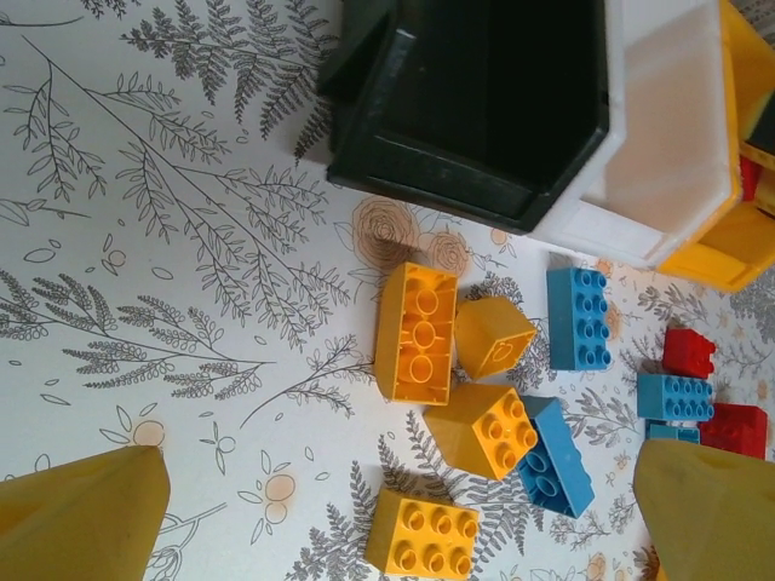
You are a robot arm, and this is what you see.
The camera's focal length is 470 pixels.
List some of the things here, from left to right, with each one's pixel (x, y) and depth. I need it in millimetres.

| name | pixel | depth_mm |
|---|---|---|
| yellow toy brick | [408, 535] | 208 |
| yellow toy brick | [412, 363] | 224 |
| black plastic bin | [478, 110] | 282 |
| yellow toy brick | [486, 431] | 210 |
| yellow toy brick | [492, 335] | 235 |
| blue toy brick | [554, 476] | 257 |
| blue toy brick | [579, 333] | 284 |
| blue toy brick | [660, 397] | 329 |
| white plastic bin | [672, 170] | 307 |
| red toy brick | [687, 352] | 354 |
| yellow plastic bin | [734, 247] | 359 |
| red toy brick | [741, 429] | 358 |
| red toy brick | [751, 172] | 334 |

